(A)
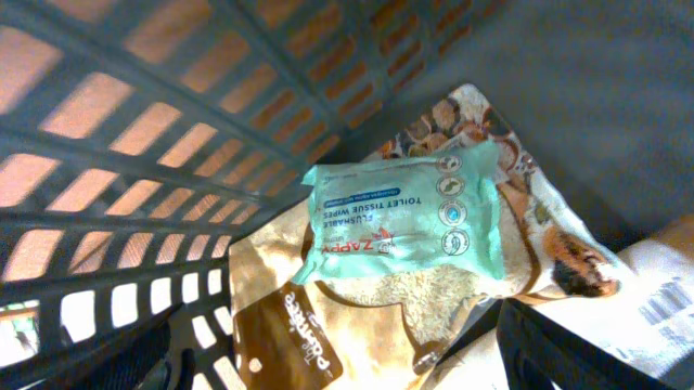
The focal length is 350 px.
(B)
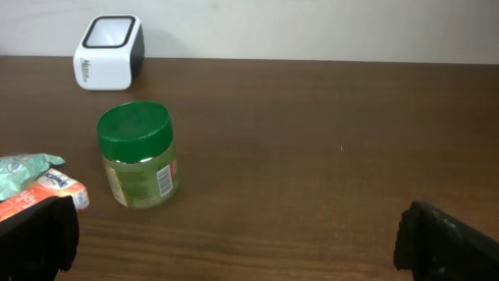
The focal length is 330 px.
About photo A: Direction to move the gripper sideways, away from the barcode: left.
